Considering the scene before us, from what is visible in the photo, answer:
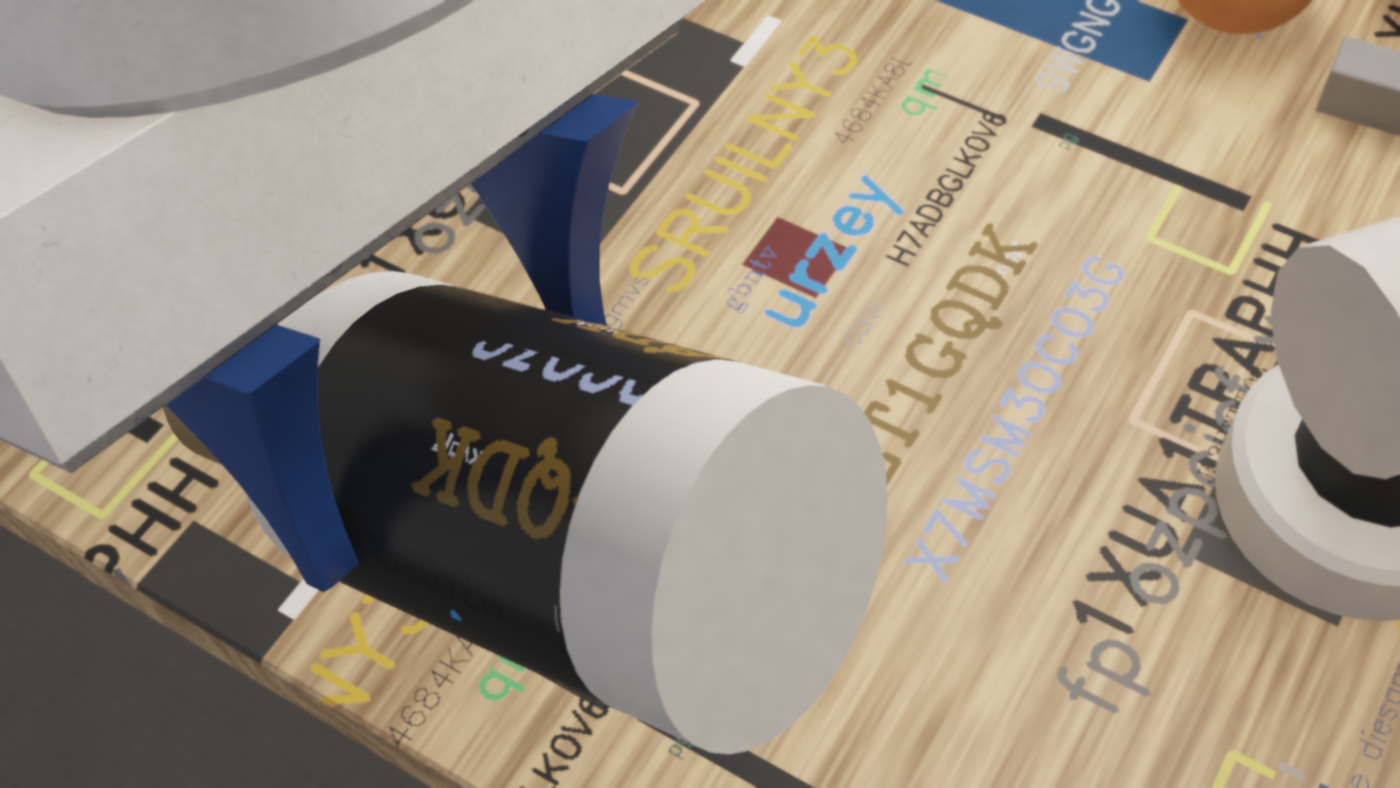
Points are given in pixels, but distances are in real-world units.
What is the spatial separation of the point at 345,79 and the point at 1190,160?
24.13 inches

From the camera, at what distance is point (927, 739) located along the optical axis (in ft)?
1.934

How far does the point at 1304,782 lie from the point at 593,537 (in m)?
0.457

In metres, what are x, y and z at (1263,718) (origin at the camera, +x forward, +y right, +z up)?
(0.591, 0.202, -0.116)

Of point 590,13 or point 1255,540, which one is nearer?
point 590,13

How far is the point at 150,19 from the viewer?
0.166 meters

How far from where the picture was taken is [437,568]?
216 millimetres

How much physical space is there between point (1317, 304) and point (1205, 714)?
155mm

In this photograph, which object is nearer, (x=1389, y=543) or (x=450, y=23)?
(x=450, y=23)

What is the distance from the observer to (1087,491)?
0.646 metres

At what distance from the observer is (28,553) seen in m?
1.670

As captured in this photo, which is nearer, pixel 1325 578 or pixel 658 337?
pixel 1325 578

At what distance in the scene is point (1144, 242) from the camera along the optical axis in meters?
0.716

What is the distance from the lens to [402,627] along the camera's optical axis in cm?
61.9

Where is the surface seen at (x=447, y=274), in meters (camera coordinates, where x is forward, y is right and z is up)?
(0.714, -0.109, 0.052)

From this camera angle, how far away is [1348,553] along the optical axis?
589 mm

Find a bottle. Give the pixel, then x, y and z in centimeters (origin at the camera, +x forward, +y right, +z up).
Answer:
(597, 502), at (19.8, -1.2, -1.3)

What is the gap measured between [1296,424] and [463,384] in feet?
1.562
